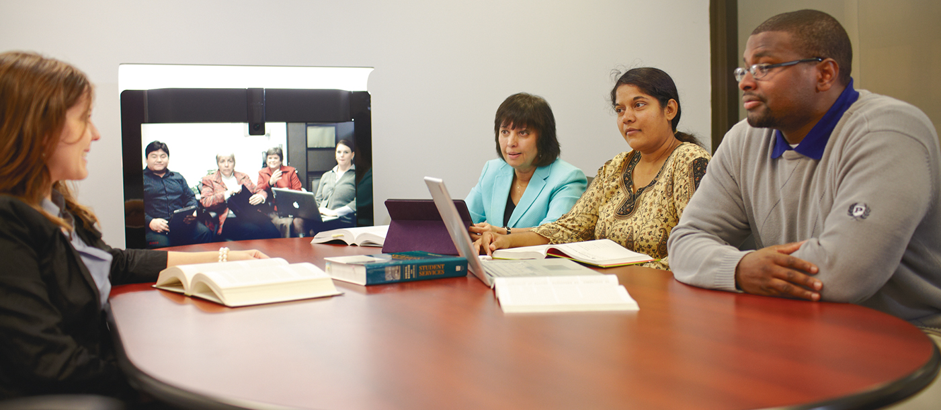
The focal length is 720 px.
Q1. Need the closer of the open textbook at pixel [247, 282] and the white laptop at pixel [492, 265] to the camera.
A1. the open textbook

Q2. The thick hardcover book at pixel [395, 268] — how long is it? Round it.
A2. 27 centimetres

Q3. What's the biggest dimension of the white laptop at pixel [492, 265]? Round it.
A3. 37 centimetres

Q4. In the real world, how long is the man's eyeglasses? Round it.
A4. 17 centimetres

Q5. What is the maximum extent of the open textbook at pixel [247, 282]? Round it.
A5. 30 centimetres

